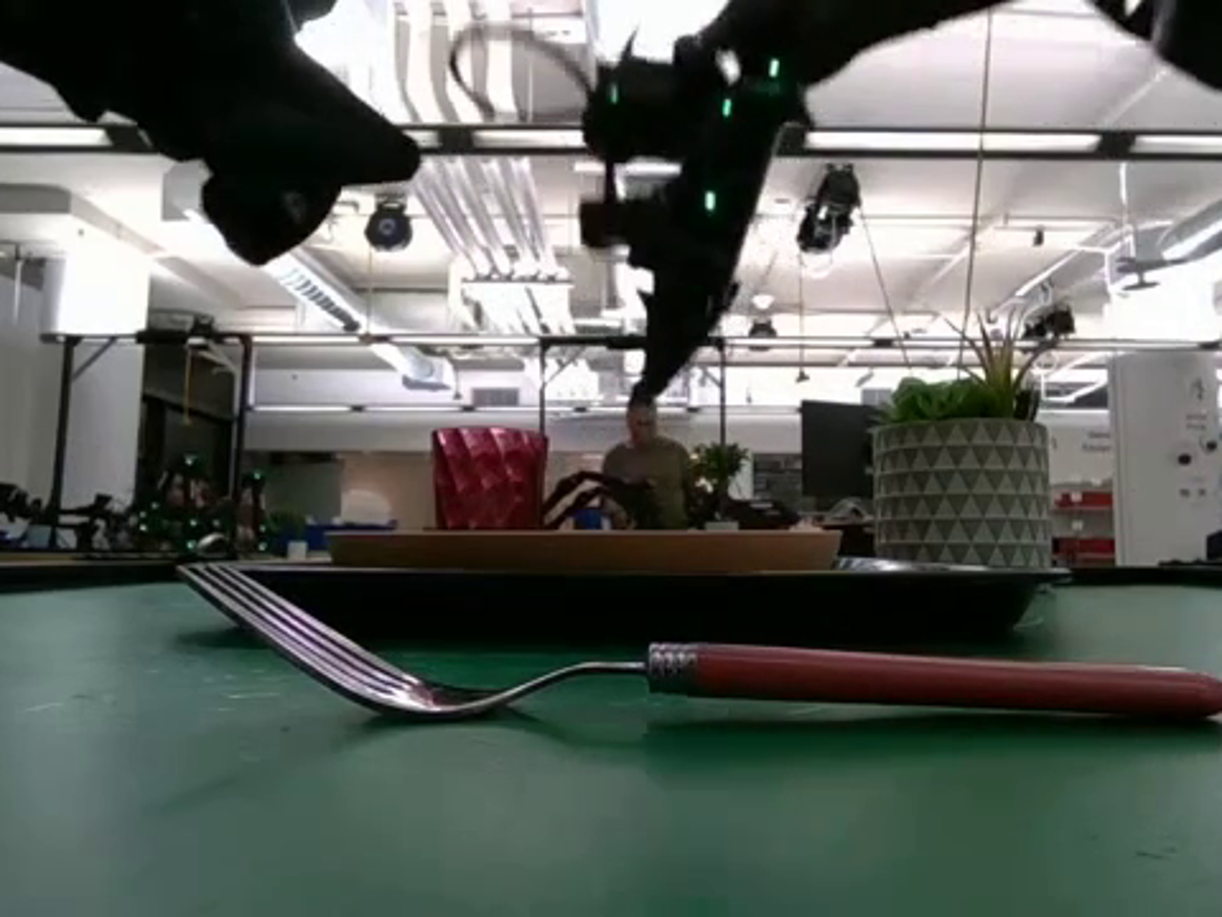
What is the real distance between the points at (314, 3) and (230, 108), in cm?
10.4
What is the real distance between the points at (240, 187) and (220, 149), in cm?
1.6
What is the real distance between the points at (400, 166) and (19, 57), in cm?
15.2
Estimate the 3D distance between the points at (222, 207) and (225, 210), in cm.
0.2
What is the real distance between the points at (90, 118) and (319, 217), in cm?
9.9
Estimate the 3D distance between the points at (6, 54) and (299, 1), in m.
0.11
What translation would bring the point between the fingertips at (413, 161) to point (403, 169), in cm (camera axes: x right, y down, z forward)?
-0.3, 0.4, -0.3
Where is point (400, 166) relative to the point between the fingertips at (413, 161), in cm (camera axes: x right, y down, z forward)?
-0.4, 0.4, -0.4
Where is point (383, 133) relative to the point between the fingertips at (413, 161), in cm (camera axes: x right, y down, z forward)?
-1.0, -0.8, -0.6
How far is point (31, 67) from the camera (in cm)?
31.9
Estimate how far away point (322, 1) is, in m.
0.37
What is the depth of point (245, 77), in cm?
30.7
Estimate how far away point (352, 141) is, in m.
0.31
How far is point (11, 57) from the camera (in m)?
0.32
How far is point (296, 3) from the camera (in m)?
0.36
